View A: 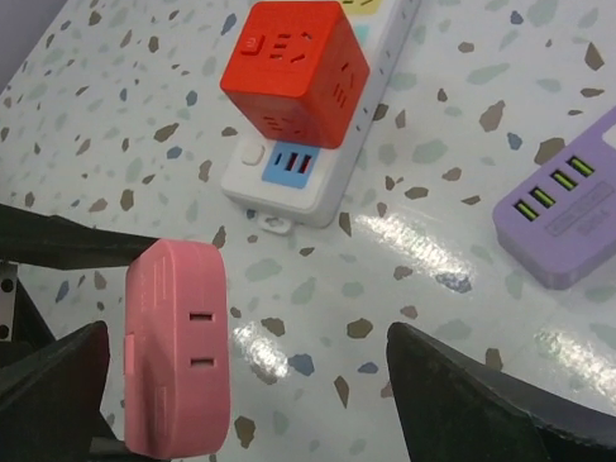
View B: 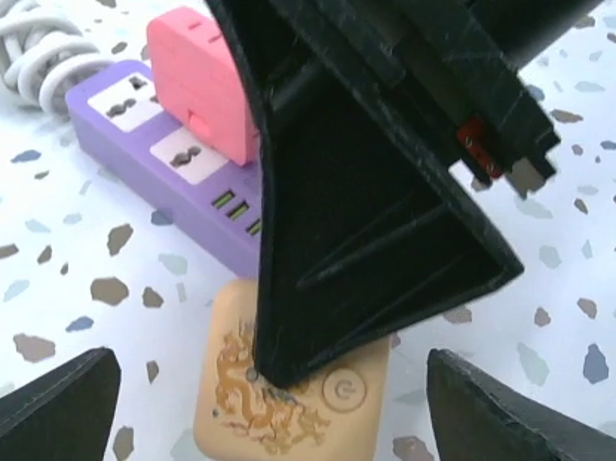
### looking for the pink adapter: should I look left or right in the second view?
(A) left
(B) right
(A) left

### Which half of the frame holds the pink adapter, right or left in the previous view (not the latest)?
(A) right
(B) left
(B) left

